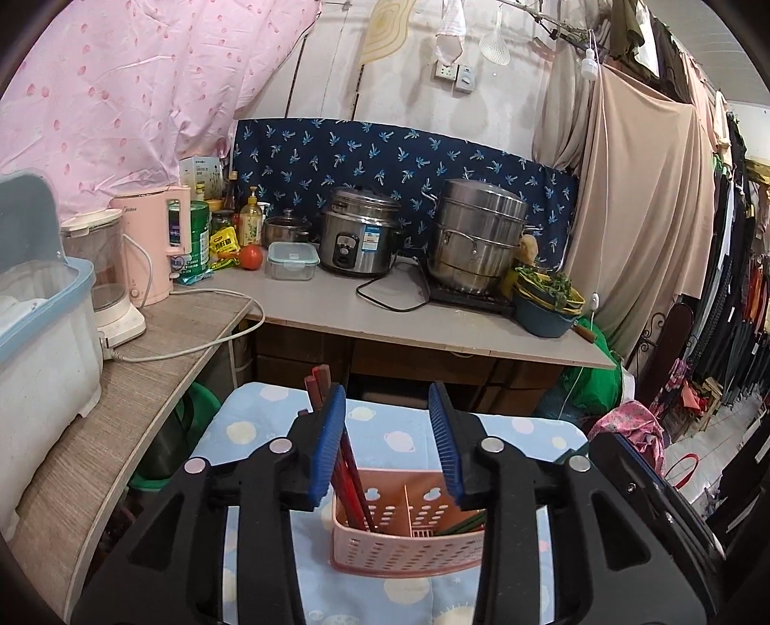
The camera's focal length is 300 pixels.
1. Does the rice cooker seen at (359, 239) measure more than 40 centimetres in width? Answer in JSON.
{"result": false}
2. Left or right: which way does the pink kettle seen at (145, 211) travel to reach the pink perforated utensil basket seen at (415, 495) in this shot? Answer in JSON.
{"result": "right"}
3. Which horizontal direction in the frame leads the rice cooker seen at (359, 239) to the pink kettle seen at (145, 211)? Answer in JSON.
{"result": "left"}
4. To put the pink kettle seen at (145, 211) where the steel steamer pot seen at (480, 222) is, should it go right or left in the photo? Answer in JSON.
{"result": "right"}
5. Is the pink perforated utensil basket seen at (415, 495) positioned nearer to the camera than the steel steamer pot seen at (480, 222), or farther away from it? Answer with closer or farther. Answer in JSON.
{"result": "closer"}
